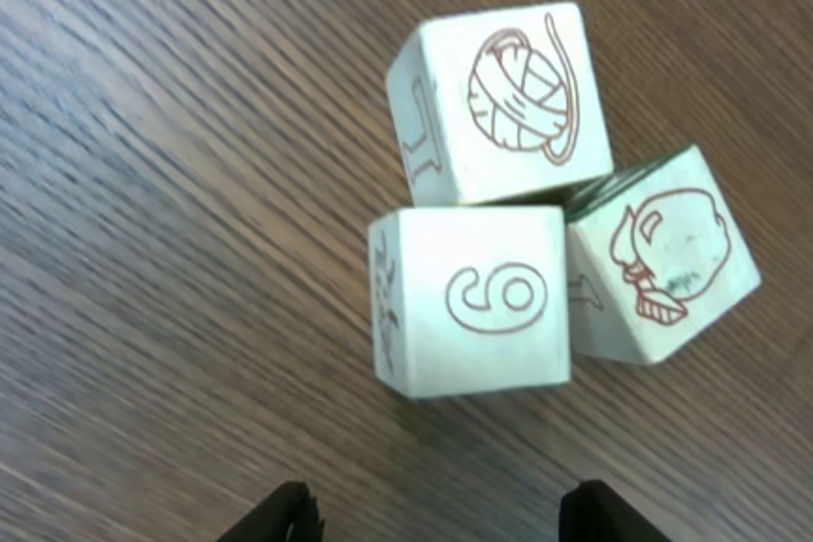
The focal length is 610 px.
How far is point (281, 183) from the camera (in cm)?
11.8
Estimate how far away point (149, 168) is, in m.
0.111
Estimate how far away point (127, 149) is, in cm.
11.0
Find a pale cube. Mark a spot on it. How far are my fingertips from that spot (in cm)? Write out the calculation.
Where the fingertips would meet: at (443, 515), depth ~ 9.5 cm
Pale cube: at (495, 106), depth ~ 9.9 cm
Ahead = object depth - fingertip depth = 9.9 - 9.5 = 0.4 cm
Right of the fingertips ~ 0.9 cm
Down from the fingertips ~ -6.5 cm
Distance = sqrt(ahead**2 + right**2 + down**2) = sqrt(0.4**2 + 0.9**2 + (-6.5)**2) = 6.6 cm
